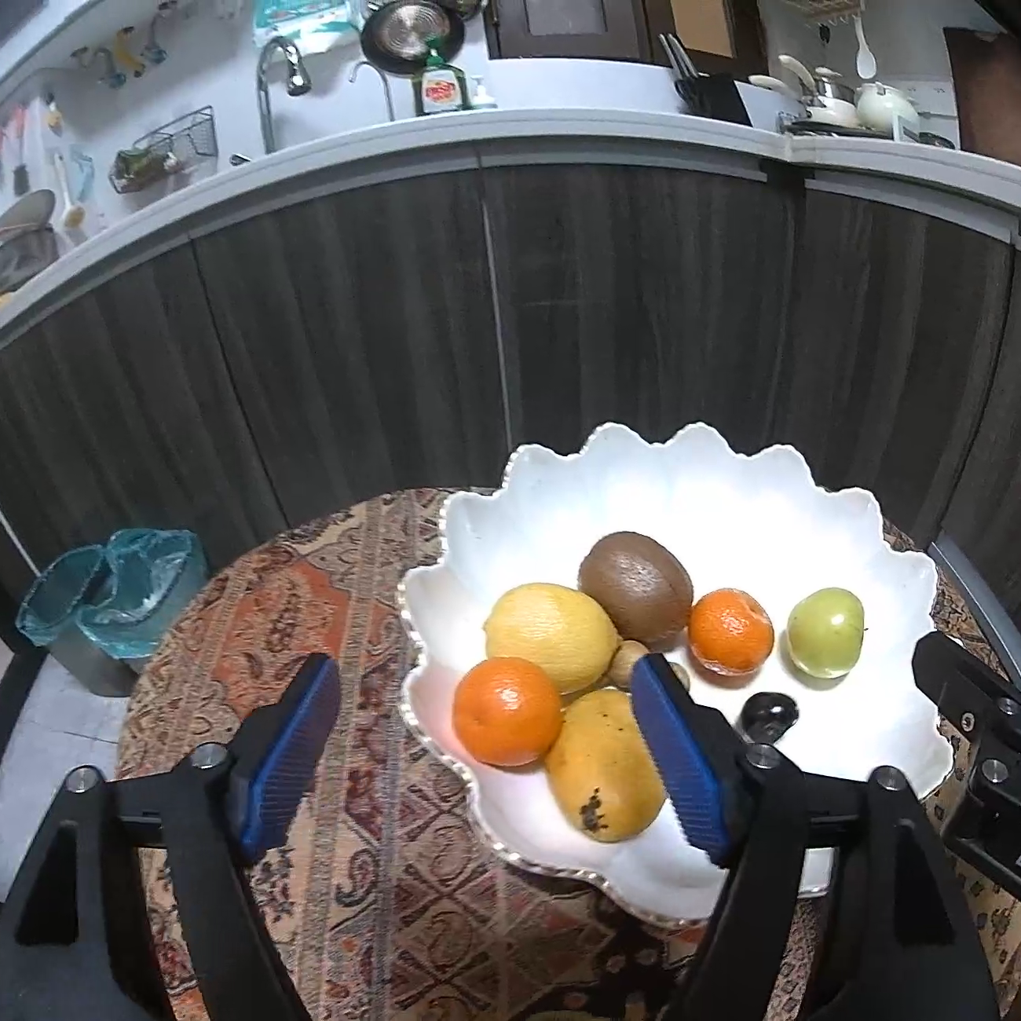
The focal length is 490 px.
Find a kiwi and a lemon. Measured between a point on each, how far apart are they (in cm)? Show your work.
Kiwi: at (628, 572), depth: about 23.2 cm
Lemon: at (558, 629), depth: about 20.9 cm
Difference across the image: about 4.5 cm
Depth difference = 23.2 - 20.9 = 2.3 cm
Straight-line distance = sqrt(difference across the image^2 + depth difference^2) = sqrt(4.5^2 + 2.3^2) = 5.1 cm
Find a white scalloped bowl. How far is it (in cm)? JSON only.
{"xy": [746, 522], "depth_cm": 28.6}
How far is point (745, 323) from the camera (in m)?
0.602
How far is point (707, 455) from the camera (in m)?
0.297
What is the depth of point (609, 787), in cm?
15.7
